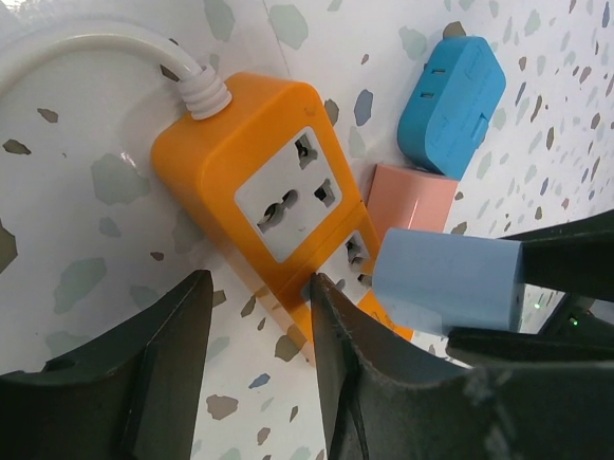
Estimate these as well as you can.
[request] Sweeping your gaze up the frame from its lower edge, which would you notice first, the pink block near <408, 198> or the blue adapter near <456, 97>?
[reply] the pink block
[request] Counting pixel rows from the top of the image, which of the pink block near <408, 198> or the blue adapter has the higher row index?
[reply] the pink block
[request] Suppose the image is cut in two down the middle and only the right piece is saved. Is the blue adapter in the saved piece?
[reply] yes
